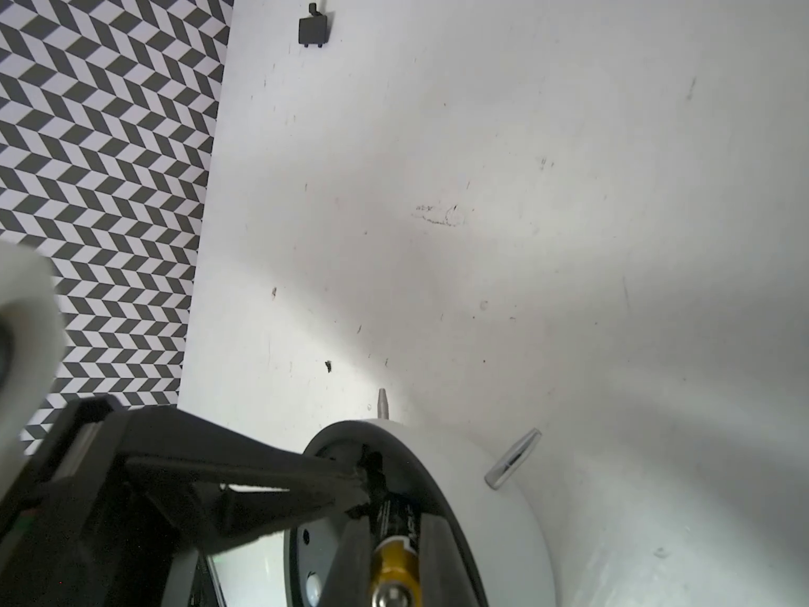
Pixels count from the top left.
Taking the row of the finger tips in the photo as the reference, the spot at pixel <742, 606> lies below it.
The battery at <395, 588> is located 1.9 centimetres from the end effector's fingertips.
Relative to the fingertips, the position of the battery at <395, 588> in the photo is lower.
